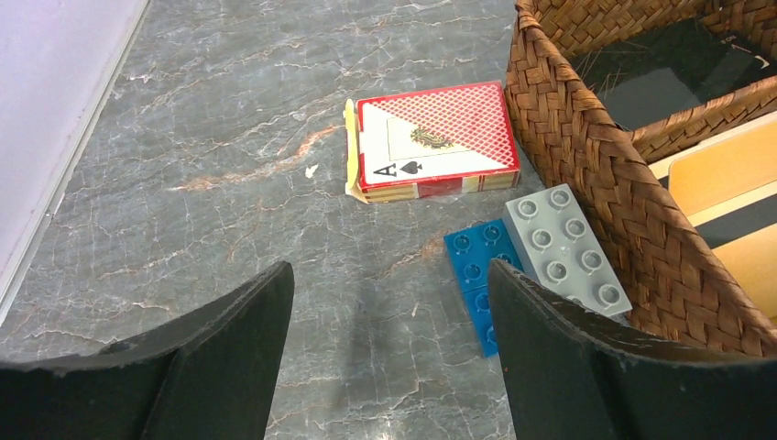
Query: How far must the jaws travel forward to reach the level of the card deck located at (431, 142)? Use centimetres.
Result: Around 10cm.
